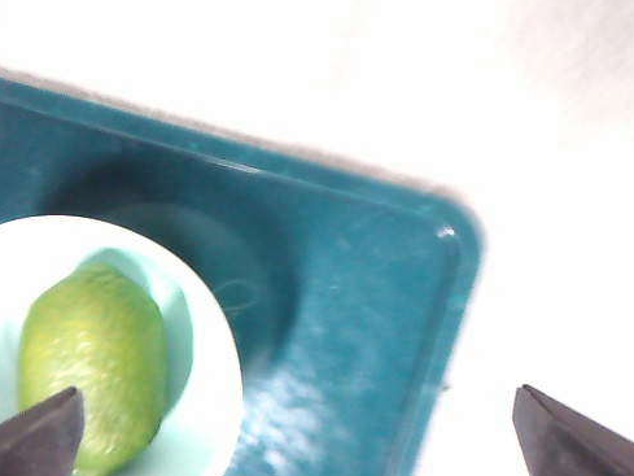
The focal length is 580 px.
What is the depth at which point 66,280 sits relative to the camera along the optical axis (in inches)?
8.26

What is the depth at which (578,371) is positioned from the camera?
26.0 cm

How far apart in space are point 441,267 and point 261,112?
0.101m

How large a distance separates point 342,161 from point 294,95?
0.034m

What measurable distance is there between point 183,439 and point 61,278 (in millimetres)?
78

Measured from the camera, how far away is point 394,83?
0.246 m

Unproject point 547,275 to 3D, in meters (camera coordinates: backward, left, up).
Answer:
(-0.256, -0.099, -0.016)

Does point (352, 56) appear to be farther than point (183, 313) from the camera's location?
Yes

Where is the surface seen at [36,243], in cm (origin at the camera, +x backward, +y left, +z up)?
(-20.4, 9.9, -0.2)

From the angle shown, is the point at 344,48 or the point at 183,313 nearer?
the point at 183,313

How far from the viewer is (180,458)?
216 mm

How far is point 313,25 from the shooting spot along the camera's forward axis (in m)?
0.243

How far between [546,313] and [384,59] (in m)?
0.129

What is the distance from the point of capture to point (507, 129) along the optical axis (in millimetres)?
249

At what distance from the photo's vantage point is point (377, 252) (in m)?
0.250

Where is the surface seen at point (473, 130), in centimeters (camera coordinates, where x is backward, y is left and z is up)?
(-24.9, -6.5, 4.5)

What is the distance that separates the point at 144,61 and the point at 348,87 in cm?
8.5

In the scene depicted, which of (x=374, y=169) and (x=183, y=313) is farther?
(x=374, y=169)

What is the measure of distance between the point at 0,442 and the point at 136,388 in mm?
117

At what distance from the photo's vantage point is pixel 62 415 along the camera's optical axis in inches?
4.34

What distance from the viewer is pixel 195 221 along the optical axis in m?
0.248
